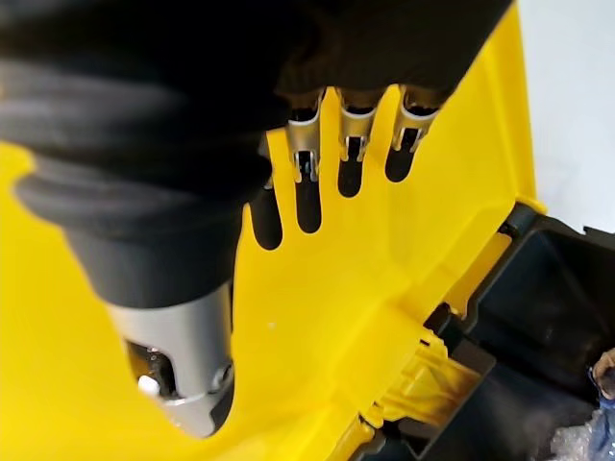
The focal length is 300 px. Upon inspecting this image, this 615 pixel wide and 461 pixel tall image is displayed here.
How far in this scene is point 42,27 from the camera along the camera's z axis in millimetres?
40

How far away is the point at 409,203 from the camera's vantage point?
20.3 cm

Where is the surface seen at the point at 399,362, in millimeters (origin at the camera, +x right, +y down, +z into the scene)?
(70, 79, 201)

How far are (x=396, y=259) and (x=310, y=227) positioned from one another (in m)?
0.080

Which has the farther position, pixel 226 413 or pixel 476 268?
pixel 476 268

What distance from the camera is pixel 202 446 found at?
20.3cm

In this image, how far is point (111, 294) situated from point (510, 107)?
0.848 feet

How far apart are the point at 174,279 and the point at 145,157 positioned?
0.026 meters

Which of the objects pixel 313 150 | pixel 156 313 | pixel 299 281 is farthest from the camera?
pixel 299 281

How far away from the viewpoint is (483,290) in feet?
0.718

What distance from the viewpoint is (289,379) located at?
0.658 ft

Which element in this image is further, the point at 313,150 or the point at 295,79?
the point at 313,150

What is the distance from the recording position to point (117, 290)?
6.6 cm

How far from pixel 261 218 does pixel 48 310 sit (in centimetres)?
11.5

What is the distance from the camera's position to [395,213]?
0.657ft

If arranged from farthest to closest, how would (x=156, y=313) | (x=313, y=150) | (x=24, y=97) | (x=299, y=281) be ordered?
1. (x=299, y=281)
2. (x=313, y=150)
3. (x=156, y=313)
4. (x=24, y=97)

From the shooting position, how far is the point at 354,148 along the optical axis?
0.146 metres

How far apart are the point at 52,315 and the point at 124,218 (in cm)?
13.5

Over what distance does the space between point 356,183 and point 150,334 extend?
0.136 m

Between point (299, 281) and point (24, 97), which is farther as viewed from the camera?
point (299, 281)

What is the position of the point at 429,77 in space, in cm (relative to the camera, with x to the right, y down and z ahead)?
(3.1, -3.9, 7.0)

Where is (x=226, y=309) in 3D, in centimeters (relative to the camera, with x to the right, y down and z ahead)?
(-1.7, 1.7, 7.7)

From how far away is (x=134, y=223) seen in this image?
58 mm
